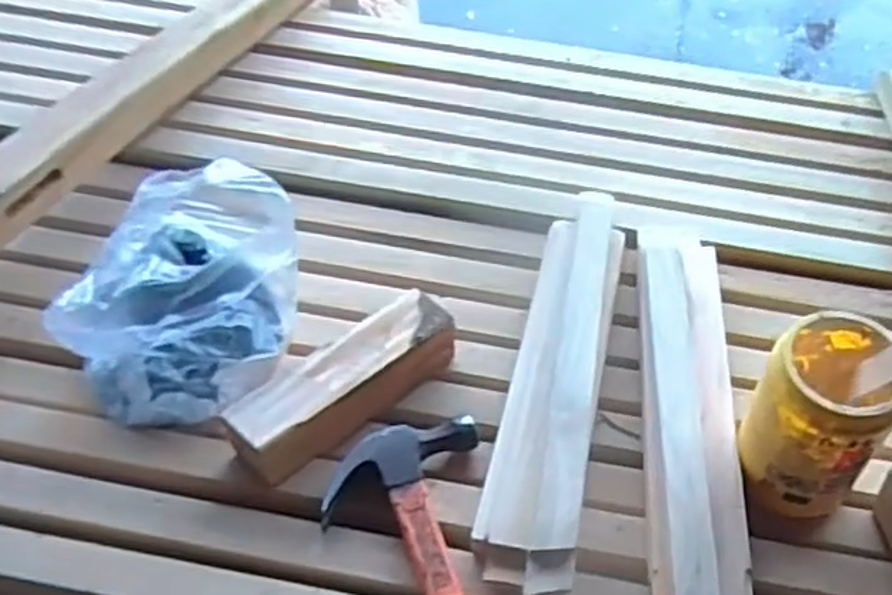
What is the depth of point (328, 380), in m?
0.652
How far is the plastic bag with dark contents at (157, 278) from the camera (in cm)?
68.7
